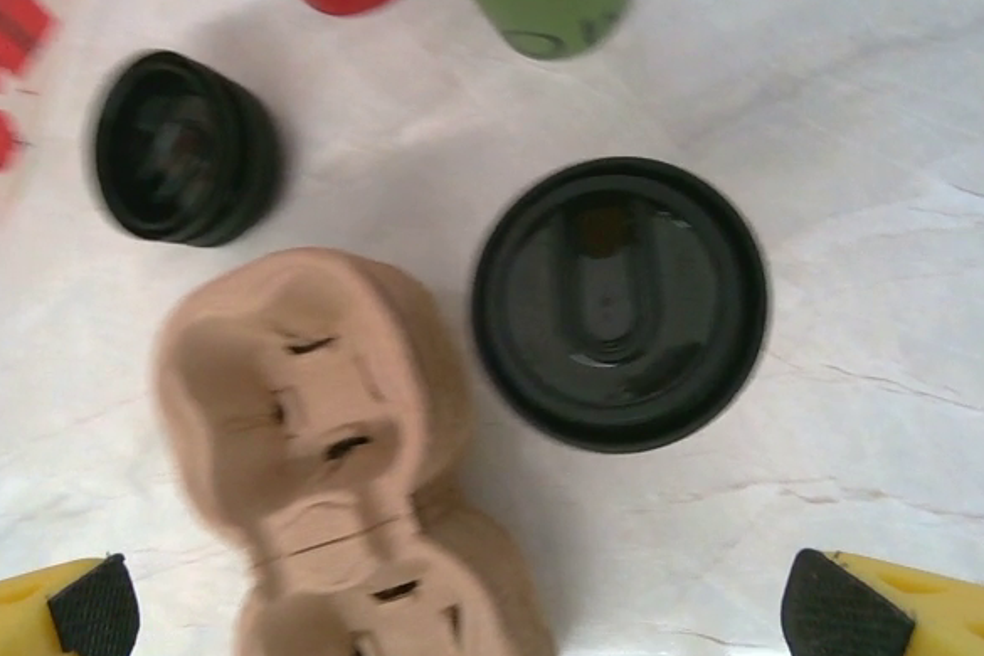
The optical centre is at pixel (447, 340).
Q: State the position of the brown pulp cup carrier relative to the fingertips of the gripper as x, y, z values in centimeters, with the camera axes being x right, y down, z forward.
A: (-6.0, -1.6, 19.3)
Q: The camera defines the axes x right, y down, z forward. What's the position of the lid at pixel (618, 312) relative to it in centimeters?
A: (4.9, -0.8, 18.9)
